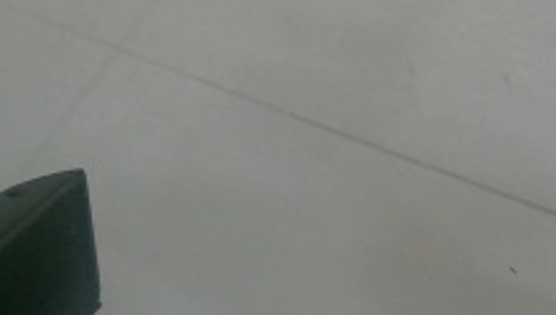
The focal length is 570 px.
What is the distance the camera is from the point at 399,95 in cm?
19.7

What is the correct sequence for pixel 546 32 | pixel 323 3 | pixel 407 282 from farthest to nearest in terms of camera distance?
pixel 323 3, pixel 546 32, pixel 407 282

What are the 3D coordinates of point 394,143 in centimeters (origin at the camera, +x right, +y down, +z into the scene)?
(3.9, -0.5, 18.9)

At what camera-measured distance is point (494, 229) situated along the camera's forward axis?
171 mm

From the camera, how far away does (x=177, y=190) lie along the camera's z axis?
19.4 centimetres

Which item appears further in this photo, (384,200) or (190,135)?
(190,135)

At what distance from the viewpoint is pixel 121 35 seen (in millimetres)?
228

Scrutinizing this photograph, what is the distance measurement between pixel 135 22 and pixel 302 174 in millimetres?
96

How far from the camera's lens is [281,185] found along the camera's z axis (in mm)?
189

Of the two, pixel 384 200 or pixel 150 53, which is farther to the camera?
pixel 150 53

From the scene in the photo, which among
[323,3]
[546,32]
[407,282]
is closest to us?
[407,282]

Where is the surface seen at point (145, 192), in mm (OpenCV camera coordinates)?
(-44, 12, 195)

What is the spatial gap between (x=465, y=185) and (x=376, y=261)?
0.125ft

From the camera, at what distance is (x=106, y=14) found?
23.4cm

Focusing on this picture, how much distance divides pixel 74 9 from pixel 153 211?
99 millimetres

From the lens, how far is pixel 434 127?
190 mm

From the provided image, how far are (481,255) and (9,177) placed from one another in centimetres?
16.1

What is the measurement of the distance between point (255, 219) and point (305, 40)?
2.83 inches

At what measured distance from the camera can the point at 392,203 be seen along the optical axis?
18.0 cm

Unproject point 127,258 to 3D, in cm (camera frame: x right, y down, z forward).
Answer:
(-4.7, 3.2, 18.5)

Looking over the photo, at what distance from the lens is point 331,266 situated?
0.174 meters

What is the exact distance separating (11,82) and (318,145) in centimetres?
12.2

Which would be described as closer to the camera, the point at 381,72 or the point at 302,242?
the point at 302,242
